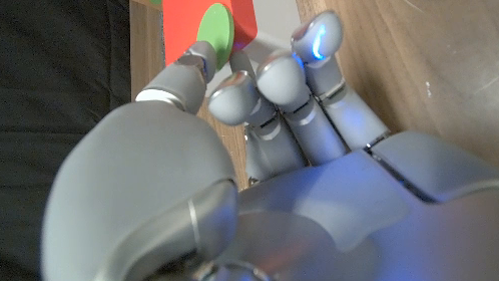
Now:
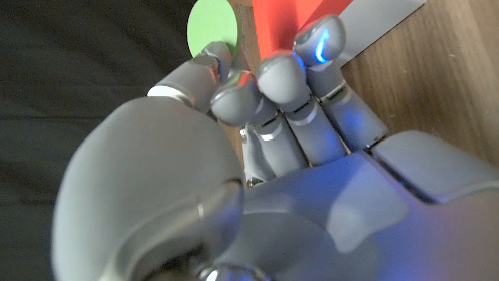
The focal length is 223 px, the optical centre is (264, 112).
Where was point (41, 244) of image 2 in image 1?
out of view
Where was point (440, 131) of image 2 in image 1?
hidden
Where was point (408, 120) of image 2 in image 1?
hidden
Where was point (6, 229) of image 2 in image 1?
out of view
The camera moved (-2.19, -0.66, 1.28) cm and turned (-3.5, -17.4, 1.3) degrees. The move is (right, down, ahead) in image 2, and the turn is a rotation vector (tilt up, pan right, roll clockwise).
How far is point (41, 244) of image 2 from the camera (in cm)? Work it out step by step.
In image 1: out of view, so can't triangulate
Depth by eye ≈ 50.6 cm
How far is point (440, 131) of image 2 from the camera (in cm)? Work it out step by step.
In image 1: hidden, so can't triangulate
Depth by eye ≈ 15.1 cm
